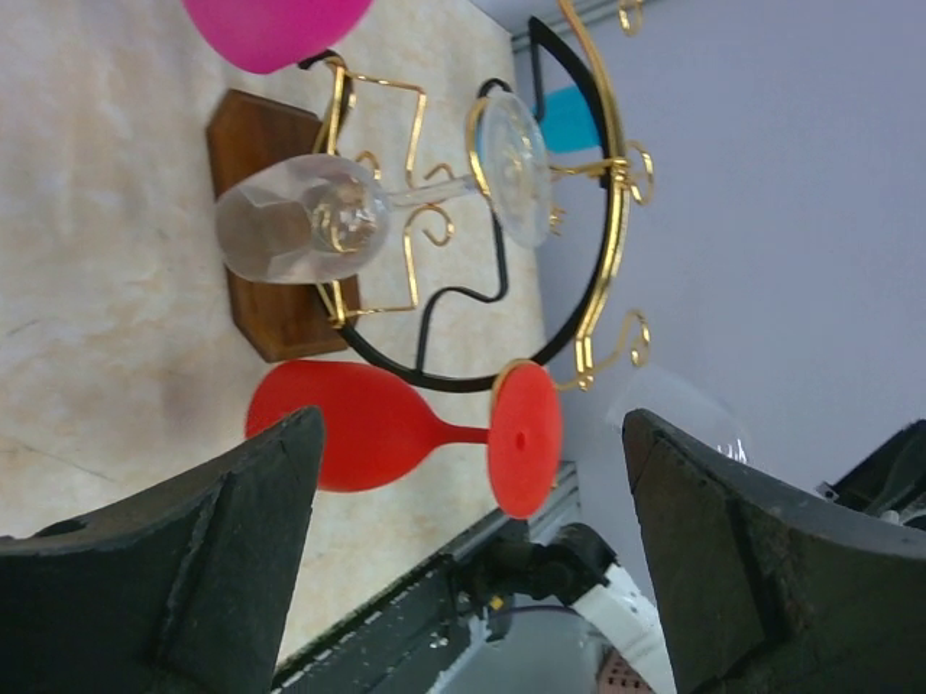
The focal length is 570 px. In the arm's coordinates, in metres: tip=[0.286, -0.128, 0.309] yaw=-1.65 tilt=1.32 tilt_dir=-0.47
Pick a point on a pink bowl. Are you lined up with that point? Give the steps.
Pink bowl: at (262, 36)
Spot straight below the gripper: (37, 453)
Gap right in the image ~ 0.022 m
Gap up in the image ~ 0.220 m
Image right, in the arm's axes = (cos(yaw), sin(yaw)) = (cos(-1.65), sin(-1.65)) = (-0.079, -0.997)
Image up, in the arm's axes = (-sin(yaw), cos(yaw)) = (0.997, -0.079)
Move = gap right * image right + gap up * image up = 0.022 * (-0.079, -0.997) + 0.220 * (0.997, -0.079) = (0.218, -0.039) m
New position = tip + move = (0.286, -0.128) + (0.218, -0.039) = (0.504, -0.167) m
Length of the move = sqrt(0.218**2 + (-0.039)**2) = 0.221 m
Lined up (within 0.02 m)? 0.221 >= 0.02, so no
